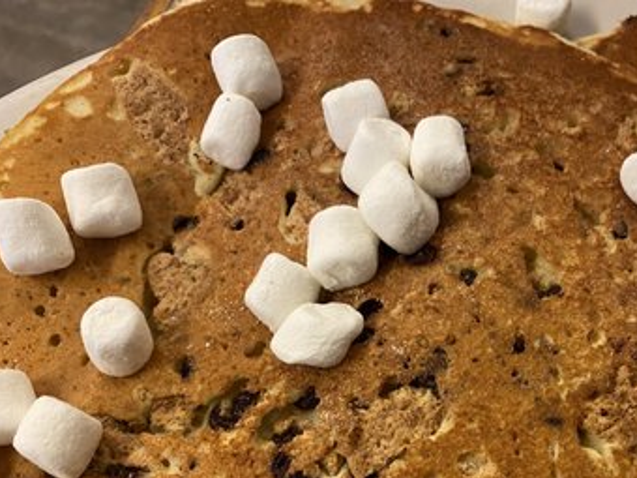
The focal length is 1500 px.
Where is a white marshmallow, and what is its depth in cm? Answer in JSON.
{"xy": [398, 209], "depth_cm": 26.3}
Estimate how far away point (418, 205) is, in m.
0.27
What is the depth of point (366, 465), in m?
0.26
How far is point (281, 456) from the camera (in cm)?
25.8
